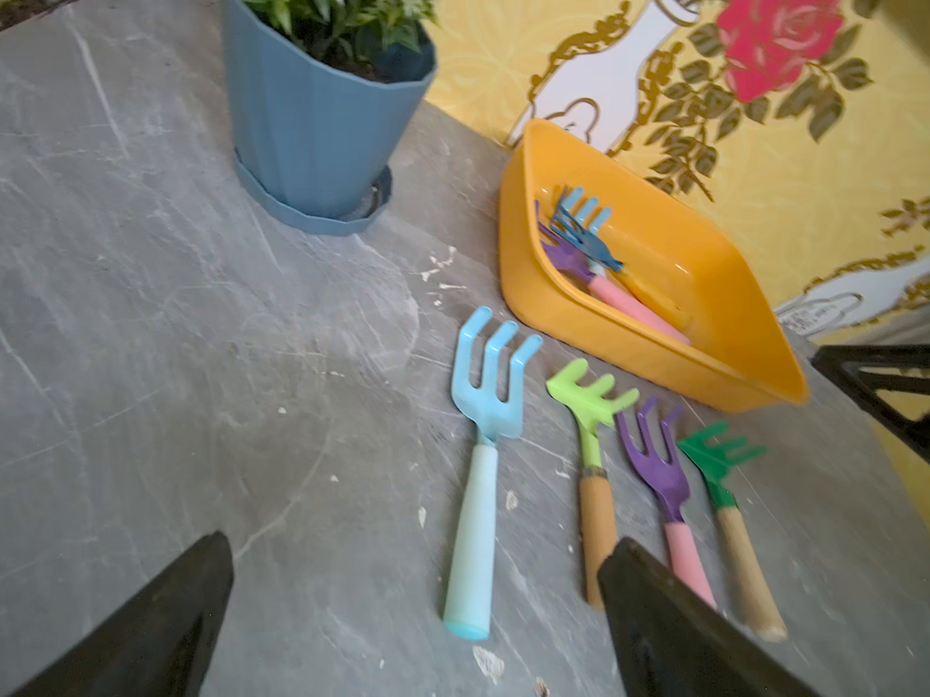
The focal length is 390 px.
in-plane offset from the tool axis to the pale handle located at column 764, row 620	right 10.6 inches / down 8.8 inches
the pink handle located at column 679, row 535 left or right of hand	right
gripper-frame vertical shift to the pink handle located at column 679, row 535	down 7.1 inches
